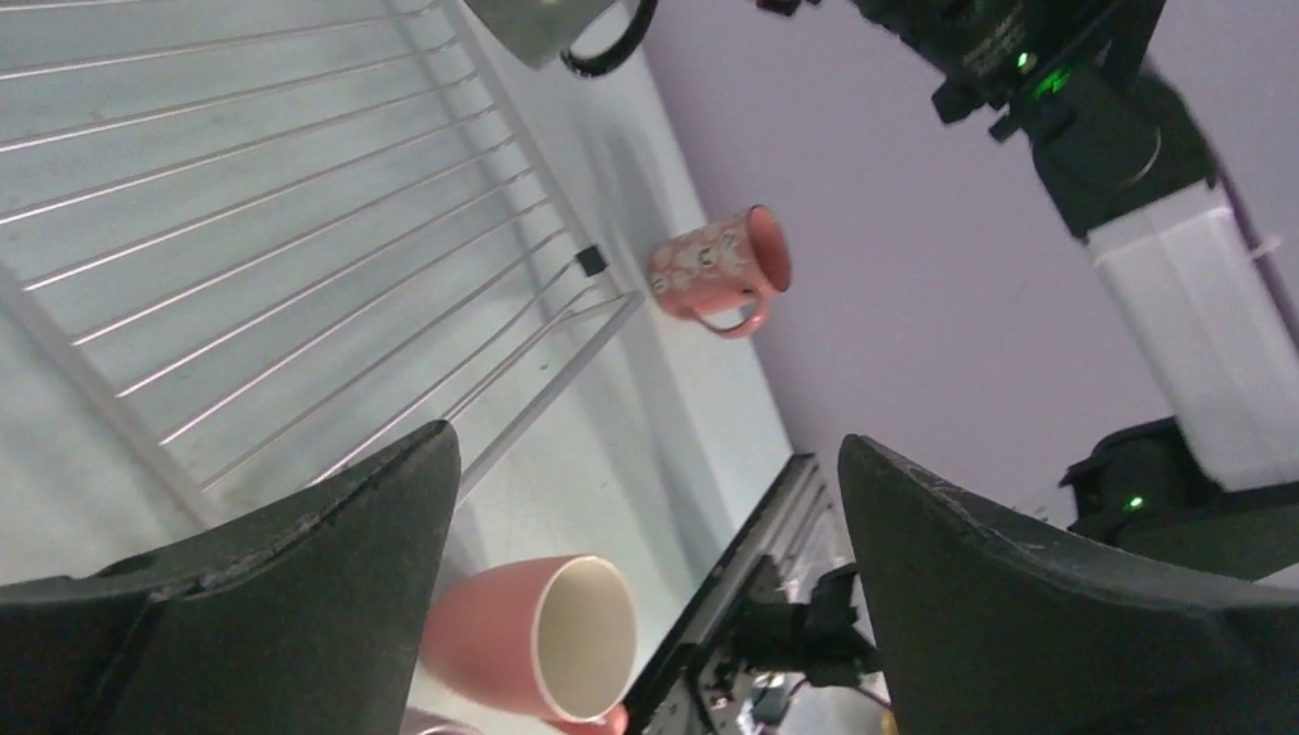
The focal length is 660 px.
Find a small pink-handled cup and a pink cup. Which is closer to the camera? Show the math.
Small pink-handled cup: at (719, 268), depth ~ 61.3 cm
Pink cup: at (529, 631), depth ~ 31.2 cm
Comparison: 31.2 < 61.3
Answer: pink cup
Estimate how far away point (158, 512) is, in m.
0.288
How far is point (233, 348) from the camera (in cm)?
32.8
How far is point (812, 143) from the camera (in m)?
0.755
